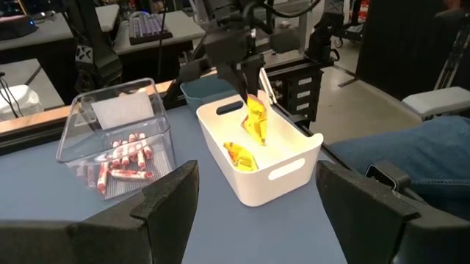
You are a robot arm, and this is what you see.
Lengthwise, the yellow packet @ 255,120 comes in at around 7 centimetres.
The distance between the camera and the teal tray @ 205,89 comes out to 59 centimetres.
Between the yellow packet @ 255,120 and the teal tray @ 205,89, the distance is 27 centimetres.
